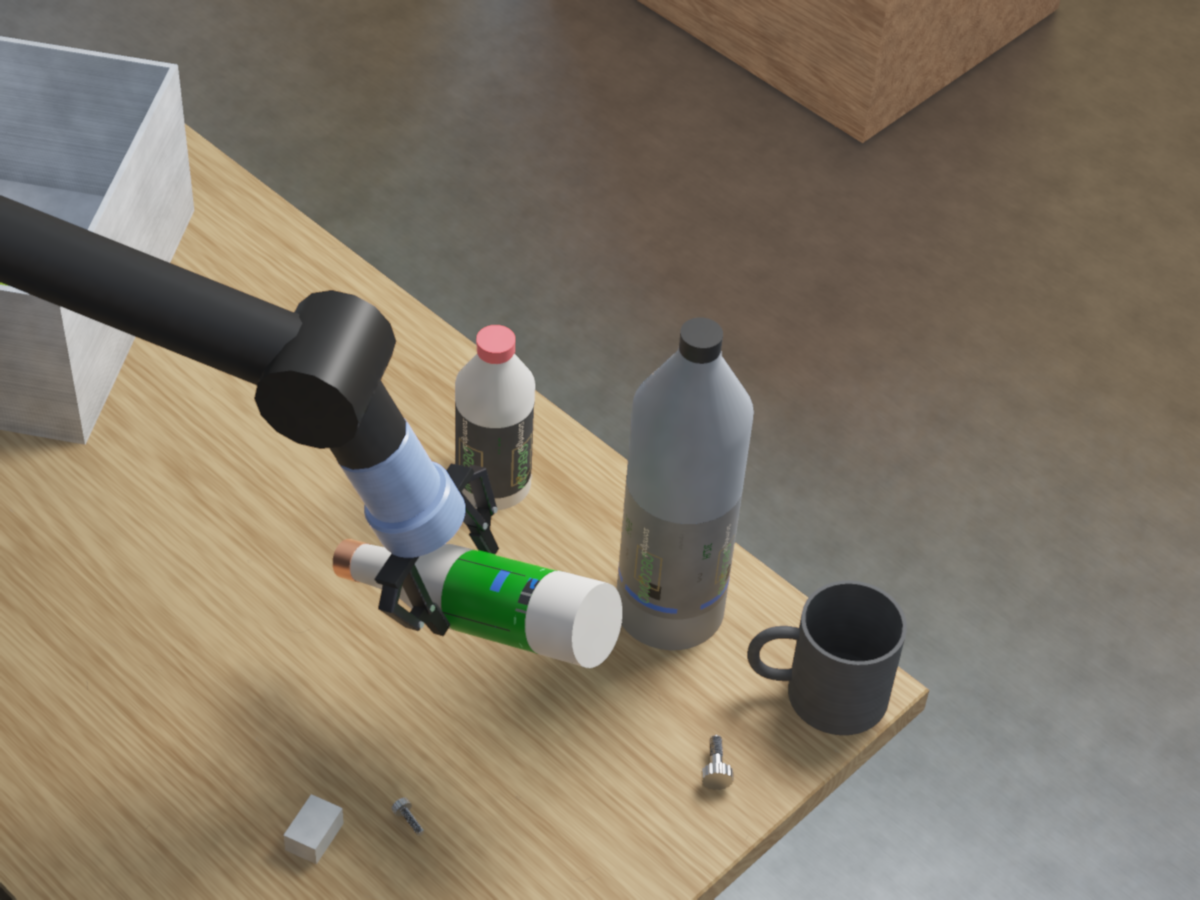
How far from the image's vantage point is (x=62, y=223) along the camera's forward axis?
4.771 feet

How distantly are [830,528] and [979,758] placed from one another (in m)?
0.368

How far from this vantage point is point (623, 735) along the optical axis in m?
1.720

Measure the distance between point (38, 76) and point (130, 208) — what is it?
18.8 cm

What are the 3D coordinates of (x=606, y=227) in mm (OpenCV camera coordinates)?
(9, -311, 3147)

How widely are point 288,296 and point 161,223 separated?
0.421ft

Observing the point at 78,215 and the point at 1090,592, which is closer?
the point at 78,215

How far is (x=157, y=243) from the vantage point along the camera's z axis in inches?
78.50

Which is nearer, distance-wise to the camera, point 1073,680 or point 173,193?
point 173,193

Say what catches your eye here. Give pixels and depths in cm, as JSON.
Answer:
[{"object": "bolt", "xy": [716, 768], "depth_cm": 167.6}, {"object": "bottle", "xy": [683, 493], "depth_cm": 163.6}]

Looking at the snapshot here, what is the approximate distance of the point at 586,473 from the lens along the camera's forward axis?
6.221ft

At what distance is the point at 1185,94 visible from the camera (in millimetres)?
3407

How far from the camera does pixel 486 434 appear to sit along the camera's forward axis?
5.889ft

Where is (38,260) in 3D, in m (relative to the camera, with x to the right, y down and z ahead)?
(-0.358, -0.121, 1.438)

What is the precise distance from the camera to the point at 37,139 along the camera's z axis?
2053 mm

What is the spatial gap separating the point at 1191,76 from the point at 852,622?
1.961 m

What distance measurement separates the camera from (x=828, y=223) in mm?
3175

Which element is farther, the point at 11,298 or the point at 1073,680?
the point at 1073,680
